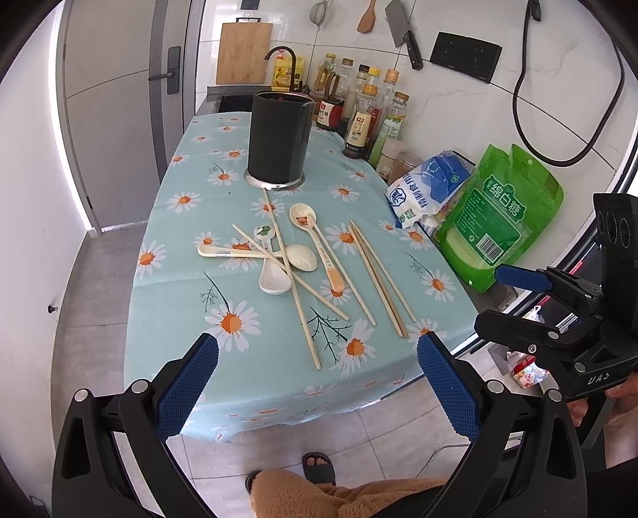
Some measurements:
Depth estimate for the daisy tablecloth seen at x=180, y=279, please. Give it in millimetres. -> 267 mm
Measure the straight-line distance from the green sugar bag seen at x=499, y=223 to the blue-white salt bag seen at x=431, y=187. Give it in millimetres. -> 149 mm
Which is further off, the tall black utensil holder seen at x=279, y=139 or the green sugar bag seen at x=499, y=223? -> The tall black utensil holder
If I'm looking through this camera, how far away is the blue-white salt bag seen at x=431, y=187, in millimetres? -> 407 mm
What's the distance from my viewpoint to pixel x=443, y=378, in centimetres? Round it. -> 8 cm
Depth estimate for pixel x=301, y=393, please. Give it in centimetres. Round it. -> 22 cm
